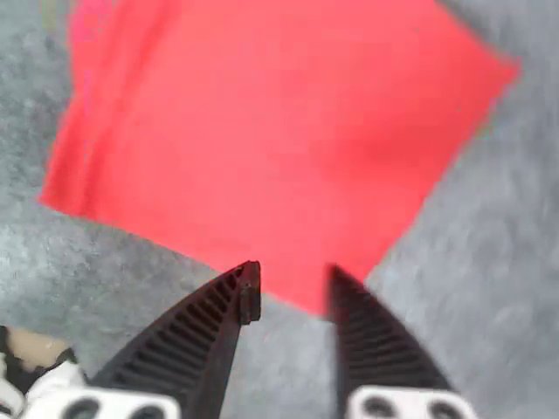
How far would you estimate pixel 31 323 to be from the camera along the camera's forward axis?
9.47 inches

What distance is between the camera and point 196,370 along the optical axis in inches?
3.34

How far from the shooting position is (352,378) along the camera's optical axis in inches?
3.26

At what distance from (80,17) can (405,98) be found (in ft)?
0.507

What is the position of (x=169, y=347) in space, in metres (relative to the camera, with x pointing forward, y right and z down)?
(0.090, -0.027, 0.032)

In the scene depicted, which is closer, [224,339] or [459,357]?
[224,339]

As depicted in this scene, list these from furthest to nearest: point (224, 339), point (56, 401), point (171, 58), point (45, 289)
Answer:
point (45, 289)
point (171, 58)
point (224, 339)
point (56, 401)

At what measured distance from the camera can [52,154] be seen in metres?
0.203

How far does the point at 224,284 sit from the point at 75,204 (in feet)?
0.440

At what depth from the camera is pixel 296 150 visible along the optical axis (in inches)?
7.85

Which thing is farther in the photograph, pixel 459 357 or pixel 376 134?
pixel 459 357

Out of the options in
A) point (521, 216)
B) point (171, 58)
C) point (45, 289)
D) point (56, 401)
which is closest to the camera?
point (56, 401)

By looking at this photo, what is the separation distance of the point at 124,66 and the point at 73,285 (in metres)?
0.131

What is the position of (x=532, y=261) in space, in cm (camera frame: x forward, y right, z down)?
(21.8, 13.5, 2.8)

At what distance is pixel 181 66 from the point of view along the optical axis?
7.34 inches

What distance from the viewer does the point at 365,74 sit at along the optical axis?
0.185 metres

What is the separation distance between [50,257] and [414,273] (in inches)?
8.17

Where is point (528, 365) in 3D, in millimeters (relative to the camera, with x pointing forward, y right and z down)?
(244, 149, 96)

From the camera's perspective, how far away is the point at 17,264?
8.94 inches

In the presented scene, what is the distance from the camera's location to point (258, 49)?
0.183 metres

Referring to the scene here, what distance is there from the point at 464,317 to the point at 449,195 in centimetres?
7.8

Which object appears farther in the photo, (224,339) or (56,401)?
(224,339)

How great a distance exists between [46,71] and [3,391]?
18.3 centimetres
